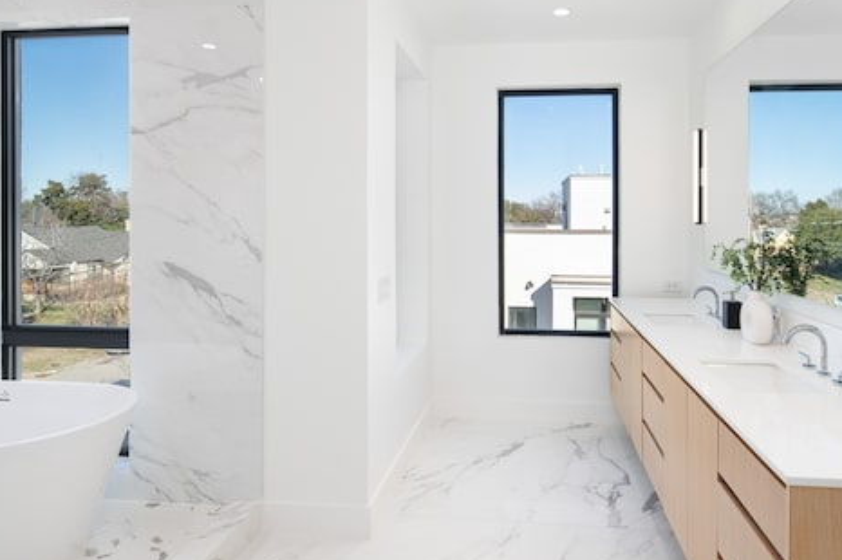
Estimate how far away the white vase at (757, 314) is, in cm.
303.9
